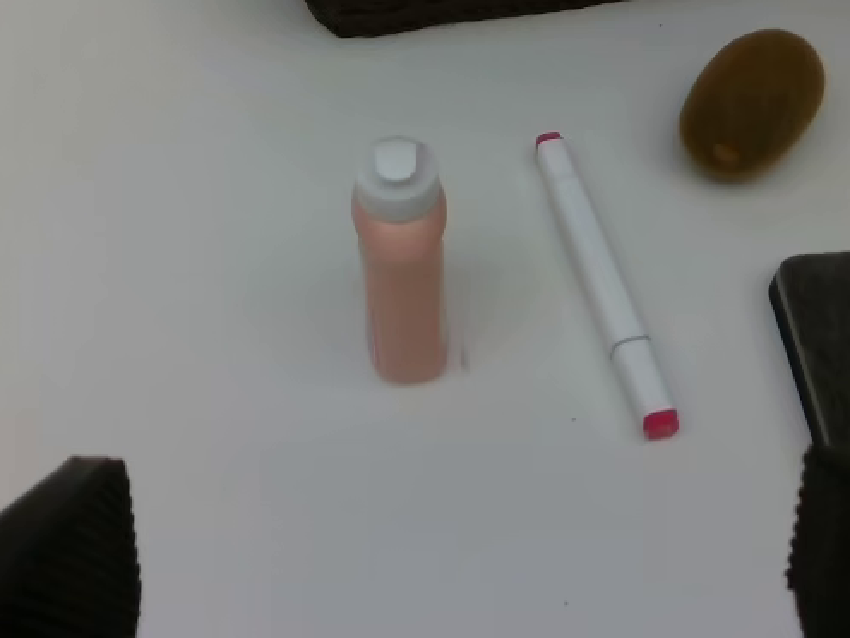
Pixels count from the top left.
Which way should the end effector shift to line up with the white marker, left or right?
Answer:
right
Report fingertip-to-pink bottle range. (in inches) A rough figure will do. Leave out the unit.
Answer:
9
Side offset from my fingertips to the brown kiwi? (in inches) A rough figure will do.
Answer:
6 right
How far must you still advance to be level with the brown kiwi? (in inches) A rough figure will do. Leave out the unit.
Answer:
14
